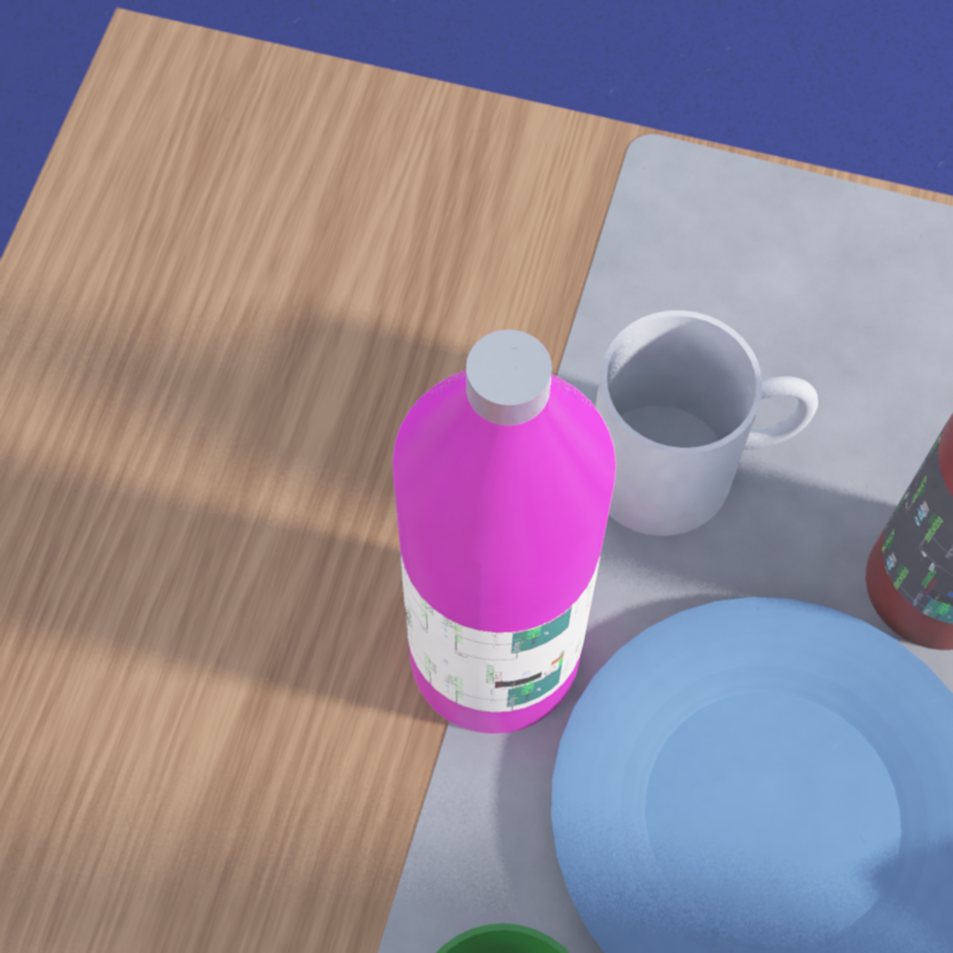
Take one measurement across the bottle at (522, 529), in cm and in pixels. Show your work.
True size ≈ 8.6 cm
Edge pixels: (400, 541), (605, 522)
Apparent size = sqrt((605 - 400)^2 + (541 - 522)^2) = 206 px
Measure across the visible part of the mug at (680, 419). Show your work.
True size ≈ 9.5 cm
Edge pixels: (609, 347), (734, 475)
Apparent size = sqrt((734 - 609)^2 + (475 - 347)^2) = 179 px
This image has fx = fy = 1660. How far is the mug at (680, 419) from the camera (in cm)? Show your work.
Depth = focal length * true size / apparent size = 1660 * 9.5 / 179 = 88.1 cm
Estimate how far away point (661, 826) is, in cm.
82.2
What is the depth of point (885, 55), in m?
2.016
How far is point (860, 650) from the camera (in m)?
0.852
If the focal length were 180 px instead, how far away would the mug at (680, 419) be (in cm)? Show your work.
Depth = focal length * true size / apparent size = 180 * 9.5 / 179 = 9.6 cm
